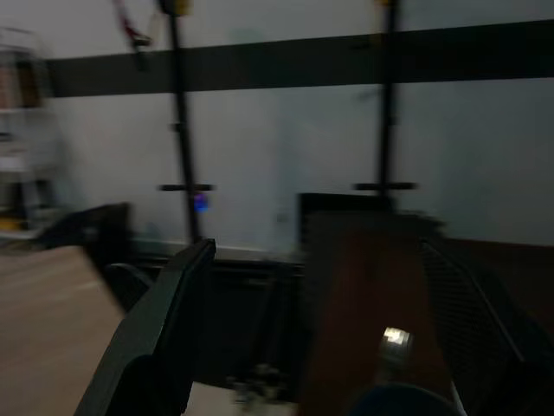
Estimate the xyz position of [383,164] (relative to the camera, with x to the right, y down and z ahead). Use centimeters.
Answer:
(37.8, -13.6, 125.9)

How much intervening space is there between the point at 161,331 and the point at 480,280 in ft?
0.235

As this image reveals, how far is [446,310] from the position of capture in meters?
0.090

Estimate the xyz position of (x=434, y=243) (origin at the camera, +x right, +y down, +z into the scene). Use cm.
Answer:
(4.4, 1.2, 9.9)

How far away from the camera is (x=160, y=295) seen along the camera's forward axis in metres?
0.081

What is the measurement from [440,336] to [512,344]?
0.030 metres

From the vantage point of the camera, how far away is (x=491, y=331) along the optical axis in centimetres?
7.2

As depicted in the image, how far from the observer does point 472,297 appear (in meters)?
0.080

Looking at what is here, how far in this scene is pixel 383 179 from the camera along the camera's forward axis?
50.08 inches

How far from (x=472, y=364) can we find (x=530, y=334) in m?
0.013

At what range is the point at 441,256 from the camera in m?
0.092

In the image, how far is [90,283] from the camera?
0.581 m

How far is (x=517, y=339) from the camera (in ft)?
0.225

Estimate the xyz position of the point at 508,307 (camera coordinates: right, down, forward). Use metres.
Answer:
(0.049, 0.022, 0.074)

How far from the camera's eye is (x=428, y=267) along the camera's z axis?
3.97 inches
